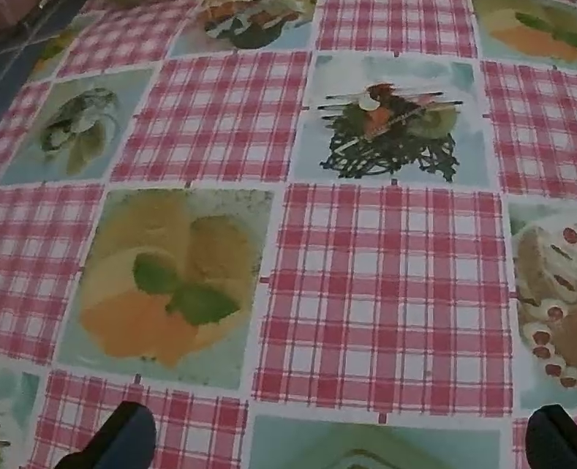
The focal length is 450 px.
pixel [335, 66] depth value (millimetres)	310
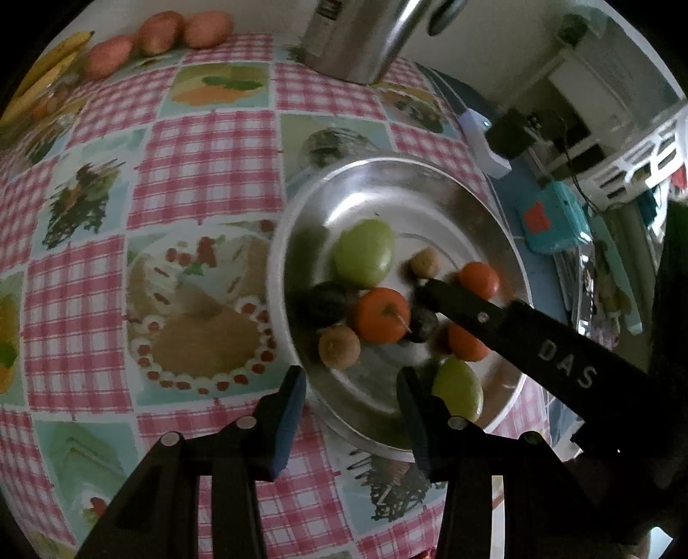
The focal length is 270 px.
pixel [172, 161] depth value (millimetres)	157
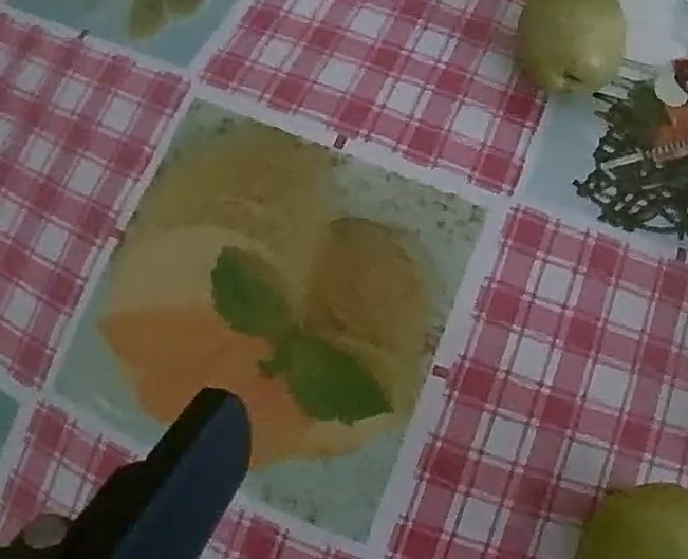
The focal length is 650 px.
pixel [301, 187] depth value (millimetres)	218
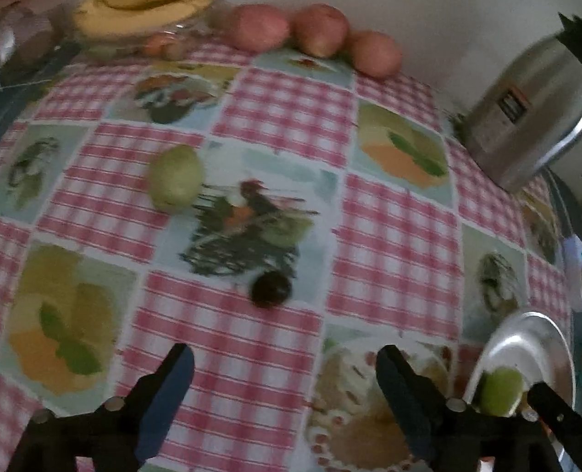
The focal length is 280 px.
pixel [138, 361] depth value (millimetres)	148
